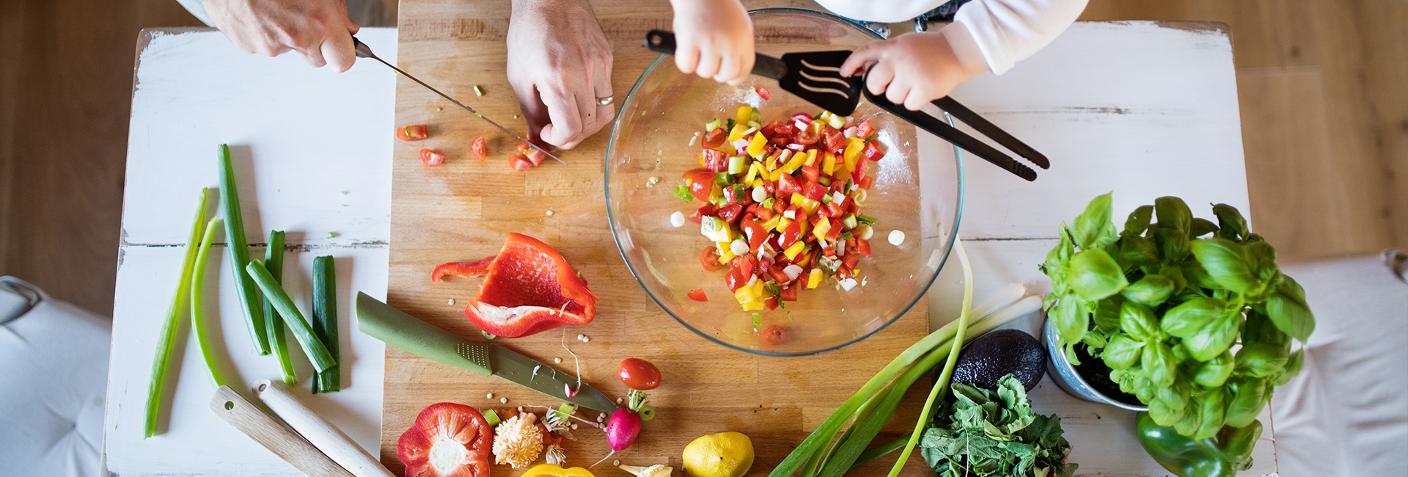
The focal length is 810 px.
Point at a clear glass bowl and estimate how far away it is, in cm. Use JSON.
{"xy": [679, 248], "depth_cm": 68.8}
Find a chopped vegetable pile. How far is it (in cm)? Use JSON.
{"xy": [783, 203], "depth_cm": 65.7}
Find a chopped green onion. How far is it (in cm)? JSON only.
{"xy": [172, 320], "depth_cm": 70.7}
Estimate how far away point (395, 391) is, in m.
0.688
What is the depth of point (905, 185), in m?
0.688
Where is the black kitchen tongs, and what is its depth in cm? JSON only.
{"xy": [848, 95], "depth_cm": 58.0}
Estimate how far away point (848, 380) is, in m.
0.693
